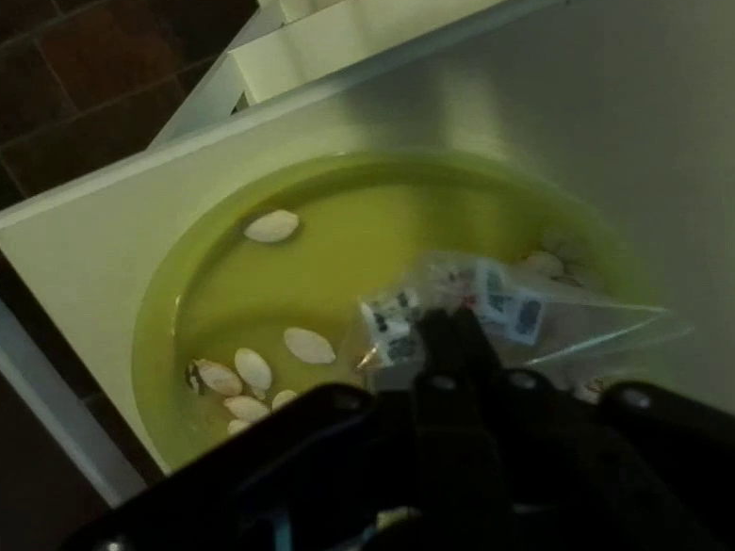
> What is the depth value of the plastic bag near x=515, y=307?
around 18.8 cm
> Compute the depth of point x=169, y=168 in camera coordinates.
around 22.3 cm
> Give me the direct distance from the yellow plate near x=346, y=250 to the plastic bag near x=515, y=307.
around 6.6 cm
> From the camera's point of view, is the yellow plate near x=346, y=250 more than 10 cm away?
yes
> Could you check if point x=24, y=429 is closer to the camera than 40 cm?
no
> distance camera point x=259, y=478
around 9.9 cm
